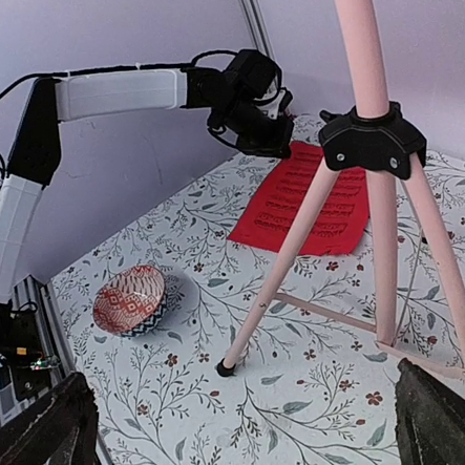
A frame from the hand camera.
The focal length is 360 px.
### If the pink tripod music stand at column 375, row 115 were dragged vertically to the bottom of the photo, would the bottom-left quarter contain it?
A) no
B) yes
A

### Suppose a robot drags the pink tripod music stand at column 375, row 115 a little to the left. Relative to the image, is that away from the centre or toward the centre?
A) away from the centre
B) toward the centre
B

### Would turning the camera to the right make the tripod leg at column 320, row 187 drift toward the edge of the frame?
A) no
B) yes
A

